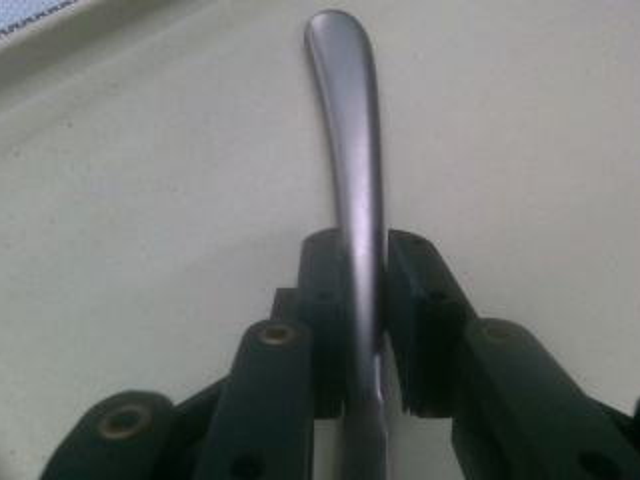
<question>Camera distance of the slim handle at (345, 121)? In centimetres, please. Format: JSON</question>
<answer>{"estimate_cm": 10.6}</answer>
<question>Tell me: the surface at (21, 397) or the tray floor at (601, 151), which is nearer the camera? Format: JSON</question>
<answer>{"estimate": "surface at (21, 397)"}</answer>
<question>Is distance camera to the surface at (579, 111) smaller than 20cm? Format: JSON</question>
<answer>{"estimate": true}</answer>
